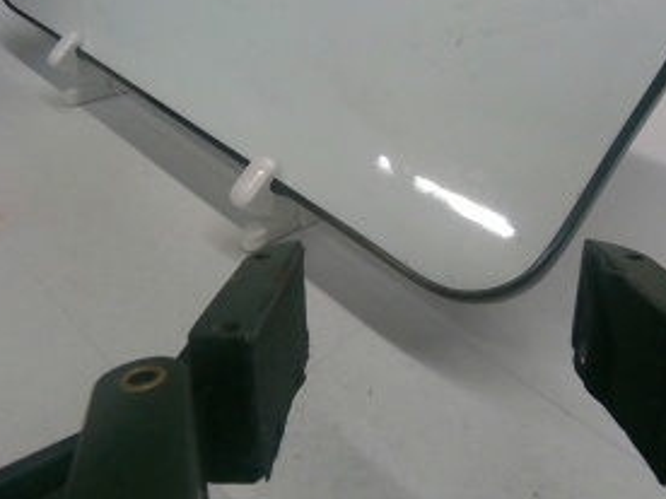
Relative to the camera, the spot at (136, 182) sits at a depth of 265 mm.
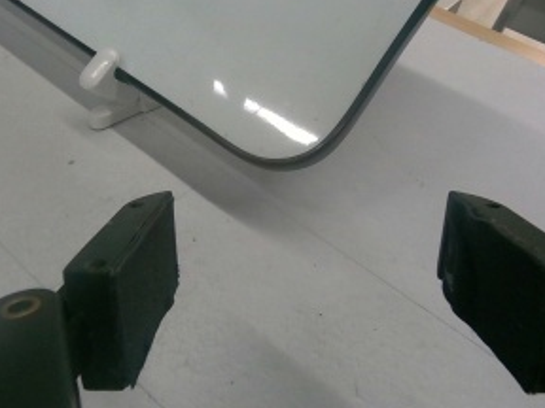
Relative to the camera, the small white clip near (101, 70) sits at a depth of 186 mm.
